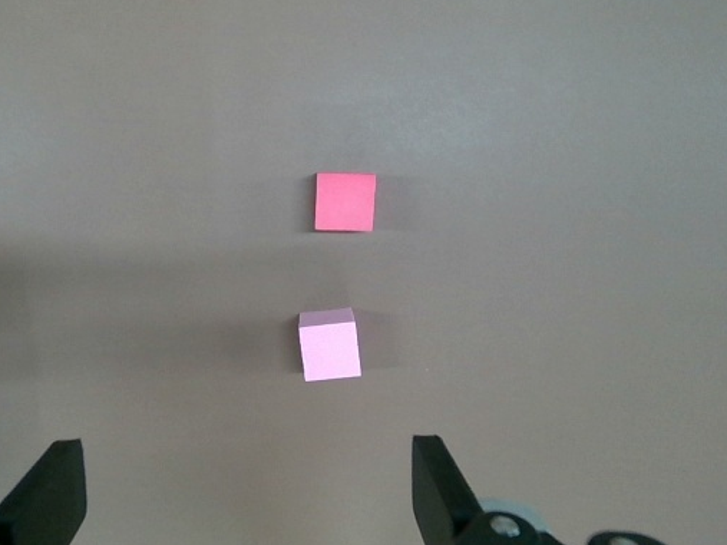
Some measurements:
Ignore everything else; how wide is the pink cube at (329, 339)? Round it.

6 centimeters.

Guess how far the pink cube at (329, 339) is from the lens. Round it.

59 centimeters.

